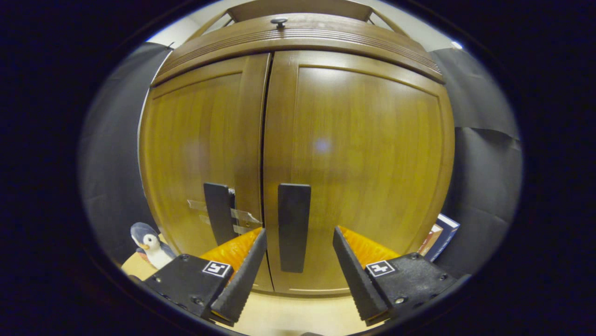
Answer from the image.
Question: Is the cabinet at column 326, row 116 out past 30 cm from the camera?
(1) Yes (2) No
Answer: 2

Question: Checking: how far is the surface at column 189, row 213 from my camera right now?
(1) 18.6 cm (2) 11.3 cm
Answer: 1

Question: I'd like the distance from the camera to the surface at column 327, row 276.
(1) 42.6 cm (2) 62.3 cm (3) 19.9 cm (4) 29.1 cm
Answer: 3

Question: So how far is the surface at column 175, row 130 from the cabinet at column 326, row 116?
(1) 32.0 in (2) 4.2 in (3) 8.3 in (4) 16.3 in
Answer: 3

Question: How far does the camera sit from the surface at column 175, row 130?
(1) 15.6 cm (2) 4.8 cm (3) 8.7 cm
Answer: 1

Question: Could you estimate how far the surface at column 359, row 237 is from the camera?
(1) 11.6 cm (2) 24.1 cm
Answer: 1

